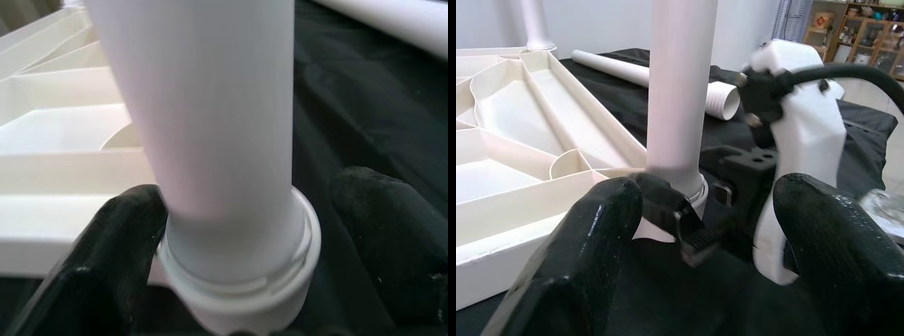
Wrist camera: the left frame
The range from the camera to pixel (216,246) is 0.07 m.
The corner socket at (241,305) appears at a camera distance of 0.07 m.
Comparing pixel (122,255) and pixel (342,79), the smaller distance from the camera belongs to pixel (122,255).
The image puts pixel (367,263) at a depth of 0.07 m.
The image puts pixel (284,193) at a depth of 0.07 m.
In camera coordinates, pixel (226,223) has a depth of 0.07 m.
